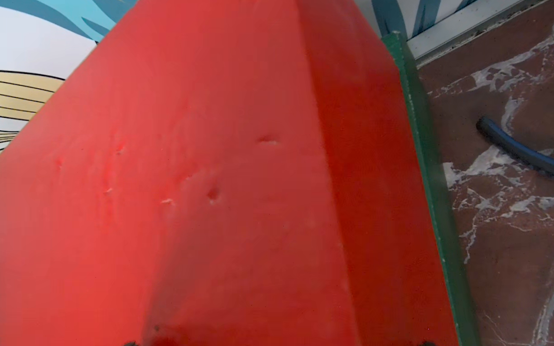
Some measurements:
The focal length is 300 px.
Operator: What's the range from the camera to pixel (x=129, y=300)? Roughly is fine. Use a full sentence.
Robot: Relative to the camera, pixel (x=129, y=300) sits at a depth of 10 cm.
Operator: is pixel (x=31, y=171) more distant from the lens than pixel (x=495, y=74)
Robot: No
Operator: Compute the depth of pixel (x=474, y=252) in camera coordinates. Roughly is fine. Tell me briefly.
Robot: The depth at pixel (x=474, y=252) is 25 cm.
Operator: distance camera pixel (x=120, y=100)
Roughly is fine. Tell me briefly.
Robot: The camera is separated from pixel (x=120, y=100) by 12 cm.
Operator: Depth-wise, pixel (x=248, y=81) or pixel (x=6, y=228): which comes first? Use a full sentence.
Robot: Between pixel (x=248, y=81) and pixel (x=6, y=228), the one closer to the camera is pixel (x=248, y=81).
